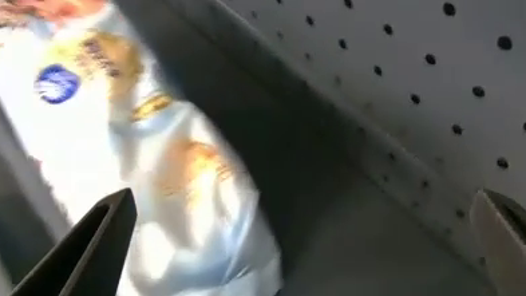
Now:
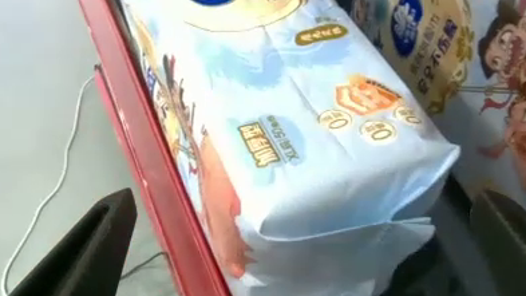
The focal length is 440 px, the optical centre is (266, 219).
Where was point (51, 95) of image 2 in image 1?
out of view
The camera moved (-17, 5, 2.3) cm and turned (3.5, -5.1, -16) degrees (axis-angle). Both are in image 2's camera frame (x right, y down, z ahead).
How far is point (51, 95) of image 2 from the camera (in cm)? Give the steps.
In image 1: out of view, so can't triangulate
Estimated depth ≈ 137.7 cm
